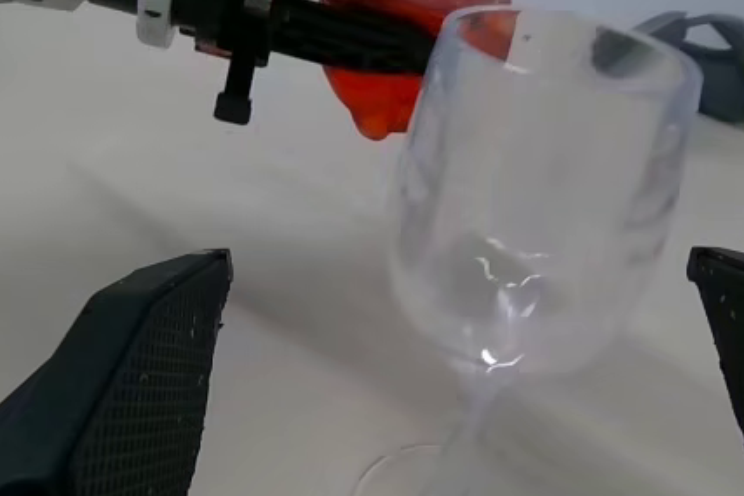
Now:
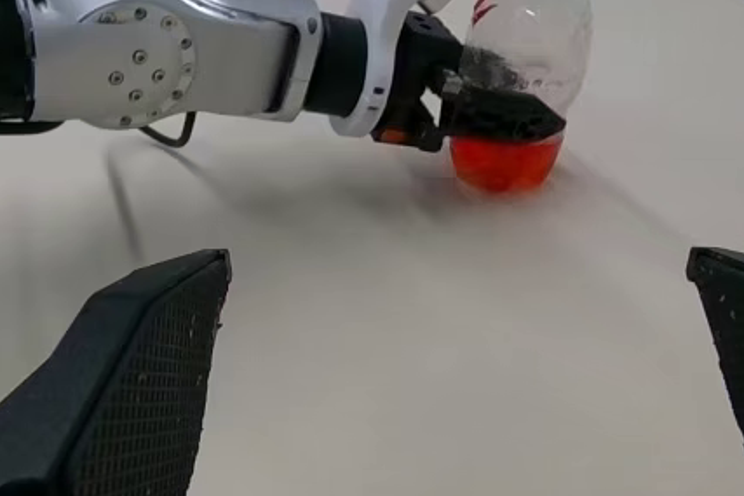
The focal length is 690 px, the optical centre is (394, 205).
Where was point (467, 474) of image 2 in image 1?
hidden
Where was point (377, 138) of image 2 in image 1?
moved
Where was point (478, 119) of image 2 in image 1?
moved
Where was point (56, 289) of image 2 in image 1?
out of view
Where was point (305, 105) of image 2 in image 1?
moved
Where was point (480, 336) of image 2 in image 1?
hidden
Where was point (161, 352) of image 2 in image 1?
on the gripper
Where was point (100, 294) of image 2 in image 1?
on the gripper
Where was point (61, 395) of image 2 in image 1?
on the gripper
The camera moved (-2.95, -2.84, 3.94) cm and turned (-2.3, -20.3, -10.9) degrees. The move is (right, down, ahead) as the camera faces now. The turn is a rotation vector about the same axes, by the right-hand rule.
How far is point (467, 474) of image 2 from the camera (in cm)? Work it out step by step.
In image 1: hidden, so can't triangulate
Estimated depth ≈ 24.7 cm
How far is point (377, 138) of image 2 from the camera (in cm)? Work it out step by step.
In image 1: it moved, so can't triangulate
Estimated depth ≈ 34.9 cm
